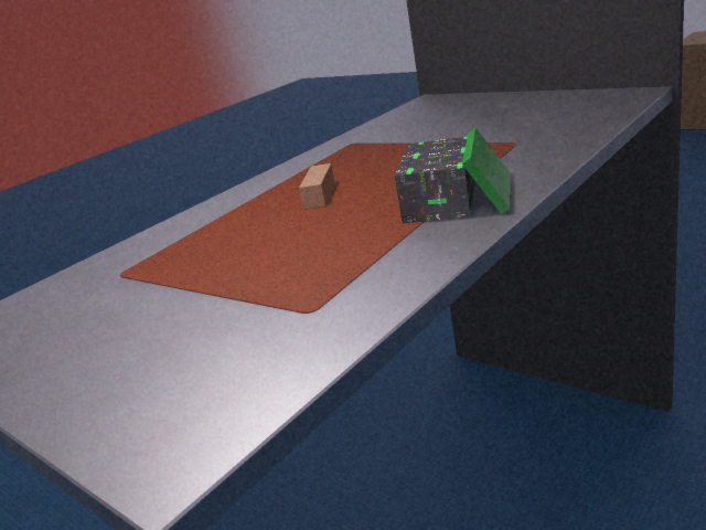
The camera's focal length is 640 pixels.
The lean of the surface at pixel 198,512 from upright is 0 degrees.
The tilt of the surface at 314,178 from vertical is 89 degrees.
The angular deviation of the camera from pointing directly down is 65 degrees.
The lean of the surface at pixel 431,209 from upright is 0 degrees.
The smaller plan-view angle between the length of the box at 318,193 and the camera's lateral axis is 83 degrees.
